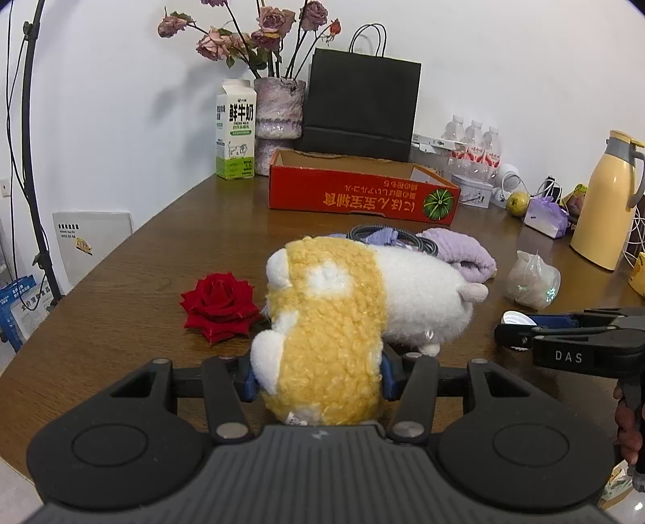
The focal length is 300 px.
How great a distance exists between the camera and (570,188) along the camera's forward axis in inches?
31.01

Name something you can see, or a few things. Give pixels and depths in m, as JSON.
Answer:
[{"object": "milk carton", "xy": [235, 129], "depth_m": 0.589}, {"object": "yellow-and-white plush toy", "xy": [339, 323], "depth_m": 0.114}, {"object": "table", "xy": [133, 282], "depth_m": 0.259}]

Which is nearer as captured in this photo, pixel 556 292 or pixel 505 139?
pixel 556 292

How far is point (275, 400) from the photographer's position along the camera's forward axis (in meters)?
0.101

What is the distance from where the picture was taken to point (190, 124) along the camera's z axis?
71.9cm

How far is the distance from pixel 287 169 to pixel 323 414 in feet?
1.305

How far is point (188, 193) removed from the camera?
528mm

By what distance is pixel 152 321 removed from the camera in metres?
0.217

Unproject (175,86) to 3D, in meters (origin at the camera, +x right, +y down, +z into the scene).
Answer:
(-0.411, -0.515, 0.661)

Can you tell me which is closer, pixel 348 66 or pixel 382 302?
pixel 382 302

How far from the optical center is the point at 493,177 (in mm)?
747

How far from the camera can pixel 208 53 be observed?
0.449 m

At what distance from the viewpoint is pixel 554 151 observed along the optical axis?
0.732 m

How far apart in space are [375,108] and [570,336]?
625 millimetres

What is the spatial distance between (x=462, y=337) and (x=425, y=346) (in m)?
0.115

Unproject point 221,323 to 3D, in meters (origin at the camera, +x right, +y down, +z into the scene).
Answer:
(-0.070, 0.039, 0.202)

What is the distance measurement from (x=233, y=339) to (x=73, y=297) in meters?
0.183
